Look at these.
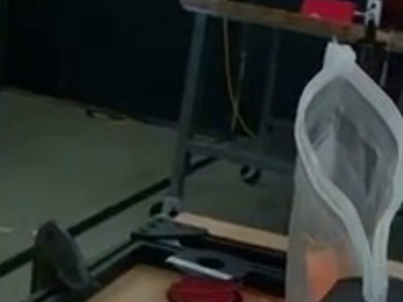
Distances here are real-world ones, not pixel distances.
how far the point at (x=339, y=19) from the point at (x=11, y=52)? Approximately 2.83 meters.
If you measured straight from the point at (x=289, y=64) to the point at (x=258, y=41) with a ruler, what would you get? Around 0.21 meters, point to point.
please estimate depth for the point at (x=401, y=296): 0.09 meters.
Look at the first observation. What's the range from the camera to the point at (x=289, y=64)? 3.63 meters or so.
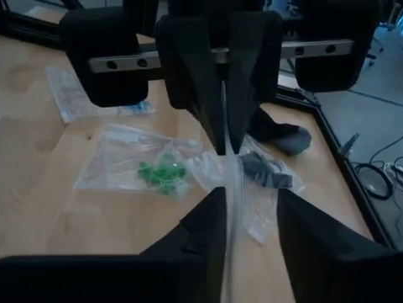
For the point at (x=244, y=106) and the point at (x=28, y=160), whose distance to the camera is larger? The point at (x=28, y=160) is the more distant one.
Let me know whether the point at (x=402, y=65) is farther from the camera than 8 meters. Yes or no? no
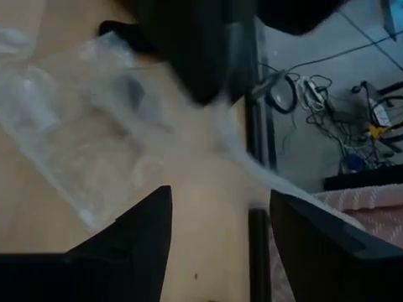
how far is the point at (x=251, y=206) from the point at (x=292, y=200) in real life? I get 0.32 meters.
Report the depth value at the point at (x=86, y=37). About 0.30 meters.
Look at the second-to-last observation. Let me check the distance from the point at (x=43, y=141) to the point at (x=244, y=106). 0.36 meters or so.
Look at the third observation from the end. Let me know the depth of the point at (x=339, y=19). Roughly 2.81 meters from the viewpoint.
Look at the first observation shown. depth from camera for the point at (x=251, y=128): I'd estimate 3.72 meters.
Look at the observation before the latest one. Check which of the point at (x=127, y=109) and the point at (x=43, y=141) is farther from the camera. The point at (x=127, y=109) sits farther back.
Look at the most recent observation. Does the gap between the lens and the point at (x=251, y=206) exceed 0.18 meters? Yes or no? yes
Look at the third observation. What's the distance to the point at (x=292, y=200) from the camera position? The point at (x=292, y=200) sits about 0.09 meters away.
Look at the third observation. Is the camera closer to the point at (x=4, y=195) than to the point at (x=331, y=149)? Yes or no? yes
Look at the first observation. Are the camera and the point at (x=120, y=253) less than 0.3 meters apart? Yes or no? no
